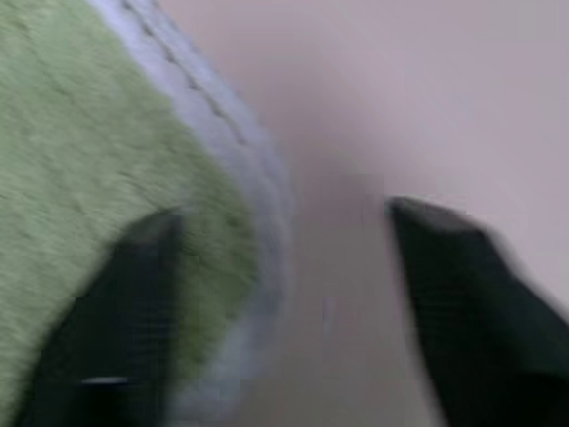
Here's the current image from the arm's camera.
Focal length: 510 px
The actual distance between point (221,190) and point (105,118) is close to thirty-three millimetres.
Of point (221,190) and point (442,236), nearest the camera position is point (442,236).
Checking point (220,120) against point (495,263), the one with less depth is point (495,263).
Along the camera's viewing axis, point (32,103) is one hundred thirteen millimetres out.
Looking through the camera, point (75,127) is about one hundred thirteen millimetres away.
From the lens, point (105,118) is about one hundred seventeen millimetres away.
